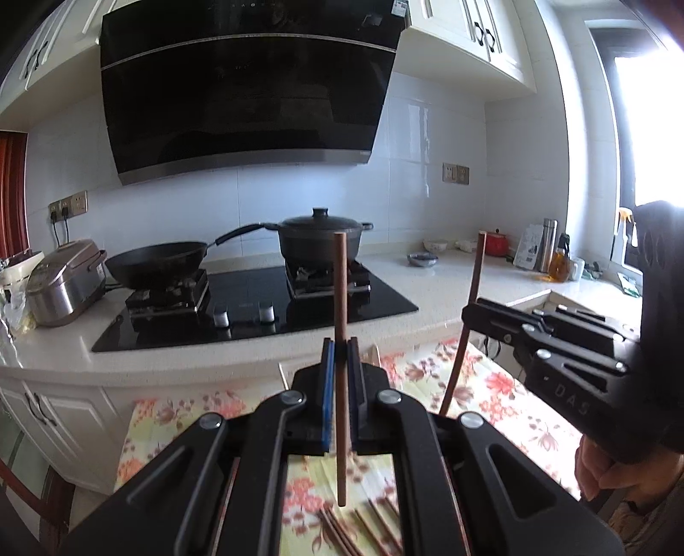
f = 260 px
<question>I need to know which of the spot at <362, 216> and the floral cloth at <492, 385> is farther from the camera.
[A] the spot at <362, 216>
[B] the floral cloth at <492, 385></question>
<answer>[A]</answer>
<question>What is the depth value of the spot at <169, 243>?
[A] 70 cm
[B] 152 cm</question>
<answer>[A]</answer>
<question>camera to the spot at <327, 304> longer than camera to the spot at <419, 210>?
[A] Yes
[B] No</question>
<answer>[B]</answer>
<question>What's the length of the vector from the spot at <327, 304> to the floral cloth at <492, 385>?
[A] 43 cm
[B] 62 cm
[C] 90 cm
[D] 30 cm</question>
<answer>[A]</answer>
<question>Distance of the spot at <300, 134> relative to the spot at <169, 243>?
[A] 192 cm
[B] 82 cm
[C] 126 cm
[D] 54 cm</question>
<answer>[D]</answer>
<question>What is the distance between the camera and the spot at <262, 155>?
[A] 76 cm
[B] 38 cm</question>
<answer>[A]</answer>
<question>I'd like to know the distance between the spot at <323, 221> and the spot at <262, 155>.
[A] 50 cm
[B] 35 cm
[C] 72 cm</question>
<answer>[B]</answer>
